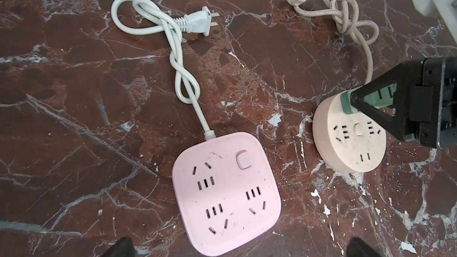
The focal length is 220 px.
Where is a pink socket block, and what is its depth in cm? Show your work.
Position in the image: (224, 185)
Edge pixels: (179, 209), (274, 177)
Span in pixels = √((274 - 179)² + (209 - 177)²) = 100 px
Physical span ≈ 9.8 cm
Depth = focal length × physical span / span in pixels = 220 × 9.8 / 100 = 21.6 cm
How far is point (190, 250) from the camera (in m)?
0.222
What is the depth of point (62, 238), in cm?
19.4
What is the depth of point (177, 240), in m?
0.221
